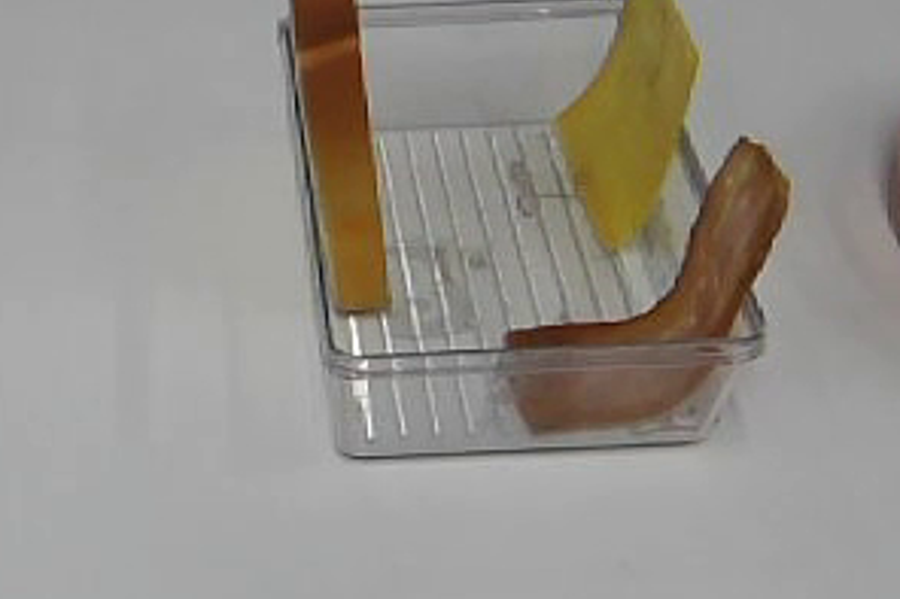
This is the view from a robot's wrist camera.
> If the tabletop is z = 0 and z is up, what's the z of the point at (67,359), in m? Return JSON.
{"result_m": 0.000}
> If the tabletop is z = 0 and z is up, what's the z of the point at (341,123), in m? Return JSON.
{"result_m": 0.080}
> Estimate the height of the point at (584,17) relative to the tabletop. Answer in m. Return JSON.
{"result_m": 0.045}
